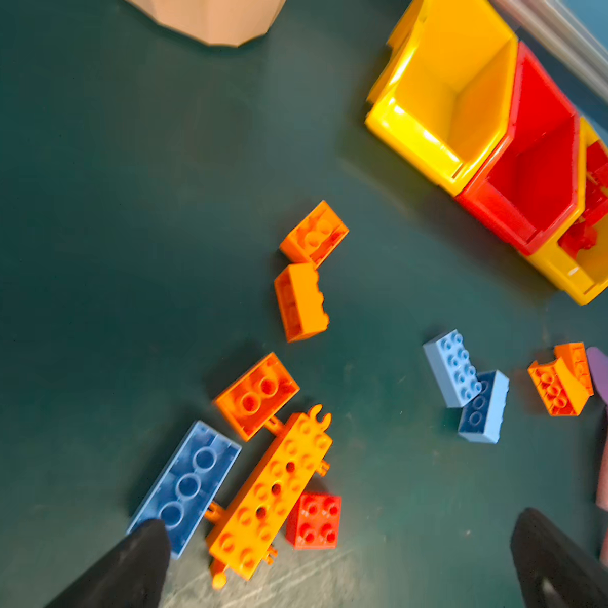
Prompt: Suppose a robot labels objects in order along a horizontal pass, and the orange brick at (297, 283) gets a later label than the blue brick at (480, 427). Did it start at the left or right?
Response: Right.

Prompt: From the camera's viewpoint, on which side of the orange brick at (297, 283) is the blue brick at (480, 427) not located: right or left?
Response: Left.

